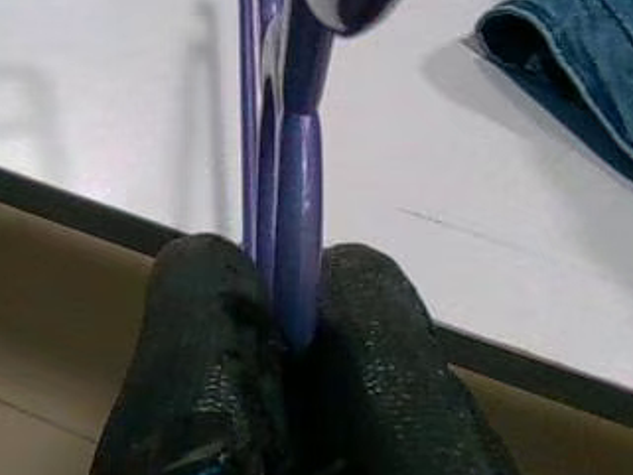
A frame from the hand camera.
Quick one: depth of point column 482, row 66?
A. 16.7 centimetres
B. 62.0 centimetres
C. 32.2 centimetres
C
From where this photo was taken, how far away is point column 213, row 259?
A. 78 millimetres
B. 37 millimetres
A
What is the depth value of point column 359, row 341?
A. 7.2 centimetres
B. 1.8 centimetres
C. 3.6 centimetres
A
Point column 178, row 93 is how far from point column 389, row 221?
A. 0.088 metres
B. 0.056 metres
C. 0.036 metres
A
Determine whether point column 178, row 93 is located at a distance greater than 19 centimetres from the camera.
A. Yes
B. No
A
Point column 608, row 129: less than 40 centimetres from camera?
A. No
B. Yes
B
